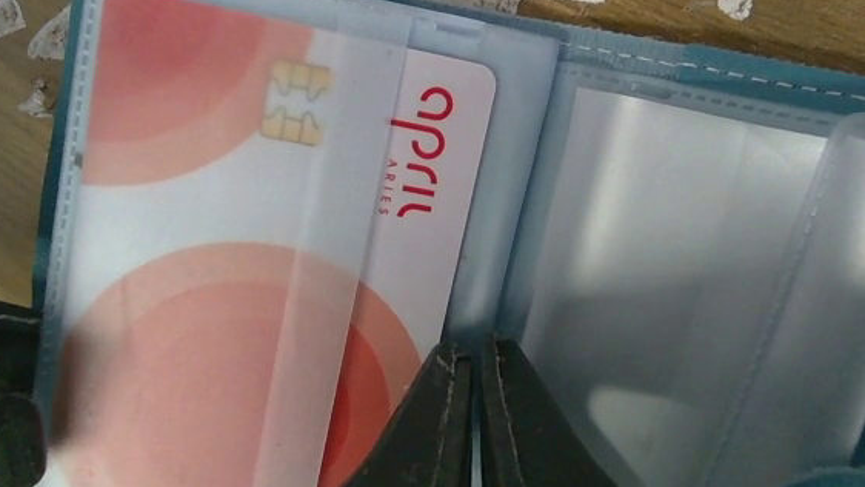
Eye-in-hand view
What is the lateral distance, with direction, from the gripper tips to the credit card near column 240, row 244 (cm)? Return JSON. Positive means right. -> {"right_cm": -3.5}
